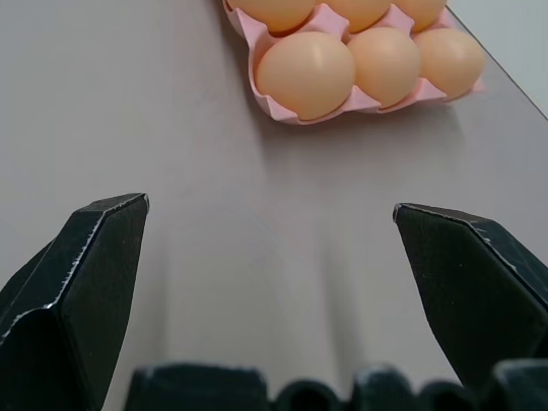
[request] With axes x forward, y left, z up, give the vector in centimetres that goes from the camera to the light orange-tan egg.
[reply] 20.5, -10.7, 6.7
